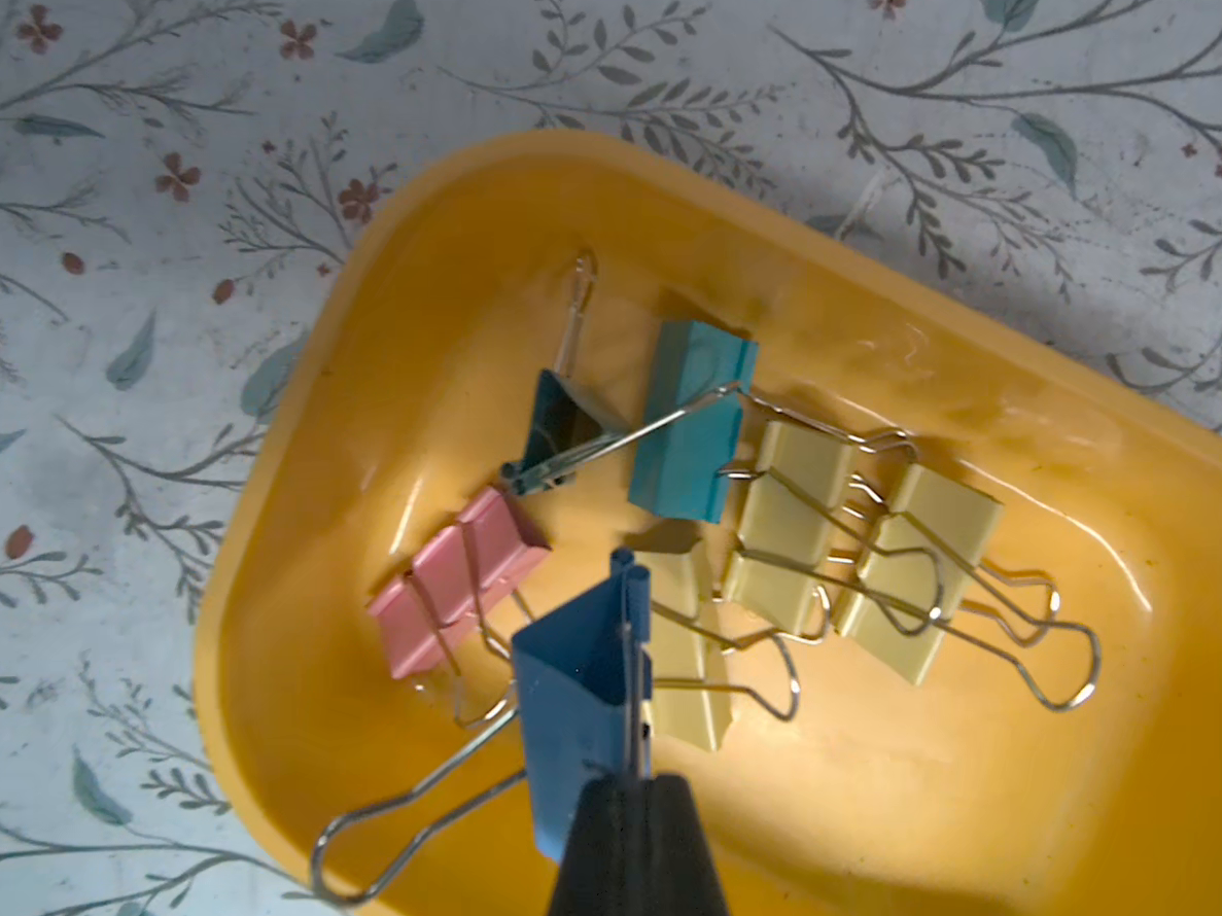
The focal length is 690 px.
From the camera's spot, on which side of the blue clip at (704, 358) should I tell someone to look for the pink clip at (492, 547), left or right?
Left
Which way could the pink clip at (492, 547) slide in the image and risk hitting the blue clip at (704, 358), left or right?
Right
